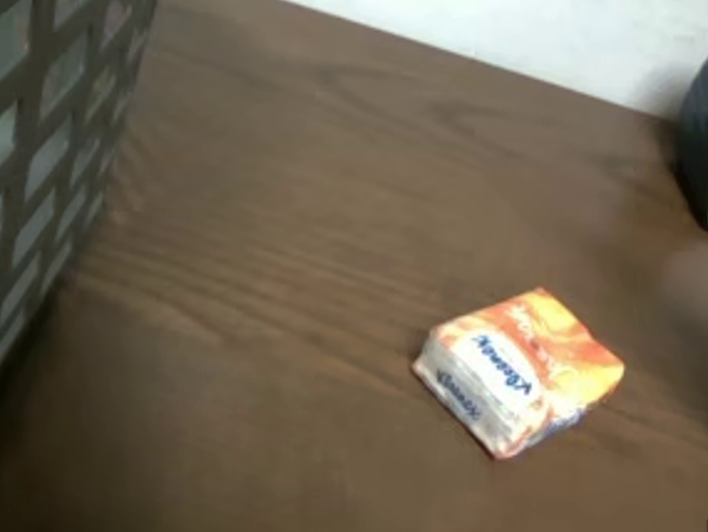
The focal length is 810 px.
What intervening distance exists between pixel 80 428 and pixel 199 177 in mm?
158

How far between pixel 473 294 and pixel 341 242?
68mm

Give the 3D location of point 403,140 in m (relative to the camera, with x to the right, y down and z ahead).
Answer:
(0.029, -0.075, 0.482)

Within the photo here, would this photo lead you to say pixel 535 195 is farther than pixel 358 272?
Yes

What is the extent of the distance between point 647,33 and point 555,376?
14.15 inches

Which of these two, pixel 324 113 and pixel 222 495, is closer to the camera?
pixel 222 495

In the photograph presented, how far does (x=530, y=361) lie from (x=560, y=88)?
1.129ft

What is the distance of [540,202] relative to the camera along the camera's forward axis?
472 millimetres

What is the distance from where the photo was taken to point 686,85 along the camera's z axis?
1.975 feet

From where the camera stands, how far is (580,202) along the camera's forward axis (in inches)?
19.13

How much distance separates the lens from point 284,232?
0.384 metres

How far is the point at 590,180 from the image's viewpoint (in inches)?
20.13

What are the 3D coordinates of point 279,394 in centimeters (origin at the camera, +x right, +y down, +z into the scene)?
(-2.9, 4.9, 31.1)

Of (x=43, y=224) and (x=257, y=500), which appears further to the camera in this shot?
(x=257, y=500)

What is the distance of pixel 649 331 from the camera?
0.412 m

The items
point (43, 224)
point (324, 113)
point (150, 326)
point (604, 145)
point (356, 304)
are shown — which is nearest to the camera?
point (43, 224)

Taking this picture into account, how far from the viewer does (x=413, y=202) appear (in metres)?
0.434

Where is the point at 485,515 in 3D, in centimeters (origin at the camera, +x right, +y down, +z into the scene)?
(4.7, 9.0, 29.9)

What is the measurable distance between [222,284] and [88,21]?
0.599 feet

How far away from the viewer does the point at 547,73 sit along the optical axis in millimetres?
605

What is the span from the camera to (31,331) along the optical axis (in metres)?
0.297

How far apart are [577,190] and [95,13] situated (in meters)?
0.374

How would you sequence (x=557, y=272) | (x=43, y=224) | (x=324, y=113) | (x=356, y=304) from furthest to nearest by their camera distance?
1. (x=324, y=113)
2. (x=557, y=272)
3. (x=356, y=304)
4. (x=43, y=224)
